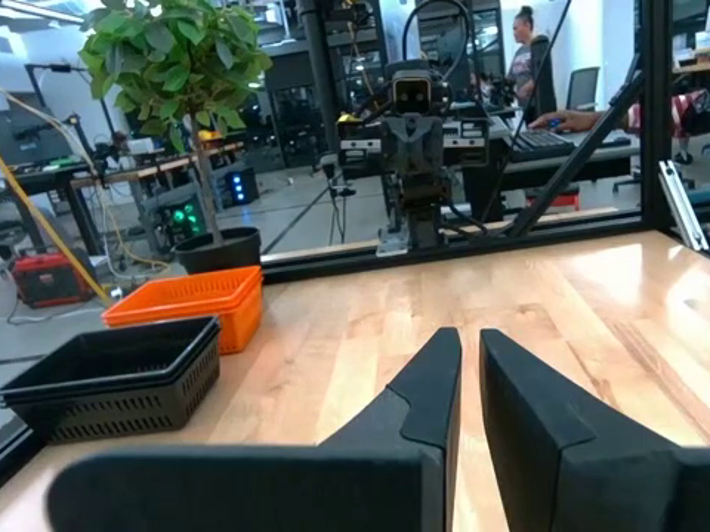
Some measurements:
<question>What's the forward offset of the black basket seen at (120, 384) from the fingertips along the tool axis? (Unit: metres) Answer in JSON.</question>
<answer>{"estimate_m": 0.24}</answer>
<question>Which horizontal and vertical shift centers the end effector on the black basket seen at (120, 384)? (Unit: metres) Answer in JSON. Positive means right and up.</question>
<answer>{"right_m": -0.26, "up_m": -0.17}</answer>
